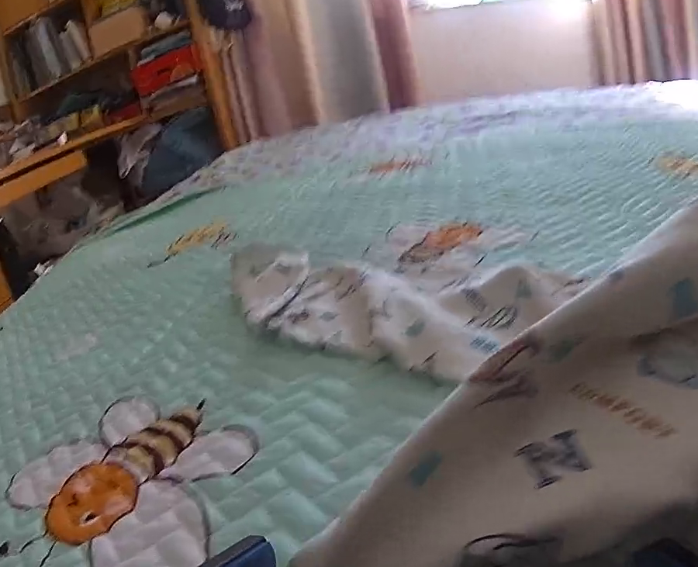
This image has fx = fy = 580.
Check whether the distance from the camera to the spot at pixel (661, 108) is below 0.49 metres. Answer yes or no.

No

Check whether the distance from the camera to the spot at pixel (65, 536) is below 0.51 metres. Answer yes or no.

Yes

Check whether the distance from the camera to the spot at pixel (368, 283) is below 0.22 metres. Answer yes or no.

No

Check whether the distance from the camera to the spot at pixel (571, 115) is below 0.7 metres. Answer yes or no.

No

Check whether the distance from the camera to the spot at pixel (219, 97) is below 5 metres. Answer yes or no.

Yes

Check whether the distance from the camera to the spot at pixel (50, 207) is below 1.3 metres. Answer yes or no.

No

